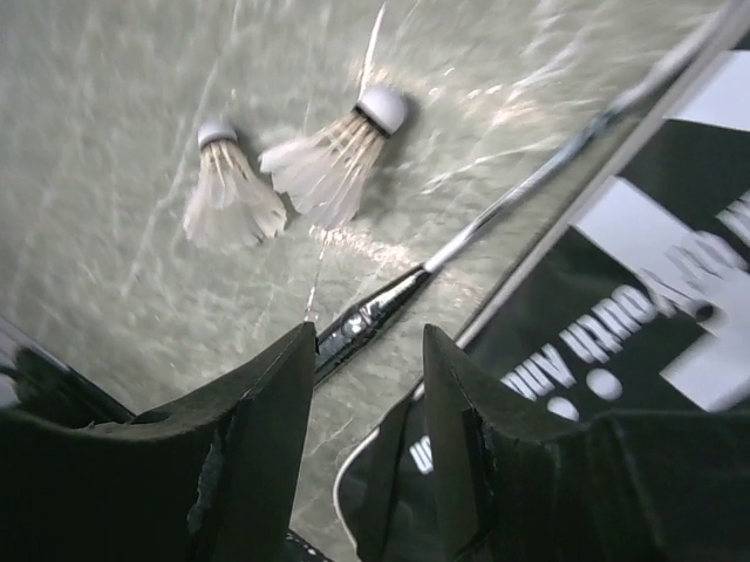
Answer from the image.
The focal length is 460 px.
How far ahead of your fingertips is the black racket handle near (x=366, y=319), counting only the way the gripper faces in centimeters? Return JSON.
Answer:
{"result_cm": 8.0}
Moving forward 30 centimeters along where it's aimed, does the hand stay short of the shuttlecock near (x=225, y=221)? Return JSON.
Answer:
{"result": false}
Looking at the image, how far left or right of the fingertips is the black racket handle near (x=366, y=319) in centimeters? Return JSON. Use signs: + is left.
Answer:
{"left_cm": 0.6}
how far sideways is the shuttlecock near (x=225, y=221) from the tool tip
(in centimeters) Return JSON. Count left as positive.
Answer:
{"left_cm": 10.6}
